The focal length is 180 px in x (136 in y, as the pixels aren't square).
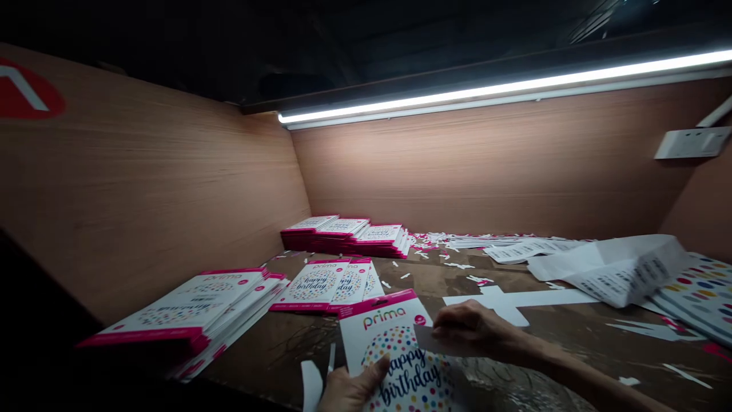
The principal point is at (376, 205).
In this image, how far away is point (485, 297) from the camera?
388 millimetres

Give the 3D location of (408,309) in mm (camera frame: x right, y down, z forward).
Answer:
(53, 232, 302)

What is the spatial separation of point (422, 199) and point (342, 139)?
41.3 centimetres

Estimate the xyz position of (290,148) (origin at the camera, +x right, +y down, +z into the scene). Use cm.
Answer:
(-32.3, -27.9, 66.6)

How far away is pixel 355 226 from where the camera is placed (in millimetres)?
652

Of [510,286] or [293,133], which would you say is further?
[293,133]

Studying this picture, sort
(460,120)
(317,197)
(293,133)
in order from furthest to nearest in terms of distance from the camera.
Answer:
(317,197)
(293,133)
(460,120)

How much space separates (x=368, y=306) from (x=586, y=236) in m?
0.839

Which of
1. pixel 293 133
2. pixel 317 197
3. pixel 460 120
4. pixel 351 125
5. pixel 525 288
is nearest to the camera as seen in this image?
pixel 525 288

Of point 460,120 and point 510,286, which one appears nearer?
point 510,286

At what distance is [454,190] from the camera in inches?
25.97

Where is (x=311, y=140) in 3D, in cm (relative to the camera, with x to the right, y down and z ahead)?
(-24.3, -31.5, 66.1)

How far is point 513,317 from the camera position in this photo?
1.067 ft

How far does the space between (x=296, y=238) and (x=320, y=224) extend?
10.6 centimetres

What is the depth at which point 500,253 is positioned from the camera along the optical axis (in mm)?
547

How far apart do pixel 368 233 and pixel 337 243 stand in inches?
5.08

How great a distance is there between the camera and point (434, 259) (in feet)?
1.813

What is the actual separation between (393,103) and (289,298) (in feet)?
2.356

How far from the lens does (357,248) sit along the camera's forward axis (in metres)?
0.593

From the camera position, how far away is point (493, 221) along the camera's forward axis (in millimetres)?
677

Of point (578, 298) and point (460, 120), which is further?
point (460, 120)

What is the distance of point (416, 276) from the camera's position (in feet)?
1.572

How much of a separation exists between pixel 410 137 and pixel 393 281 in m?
0.578
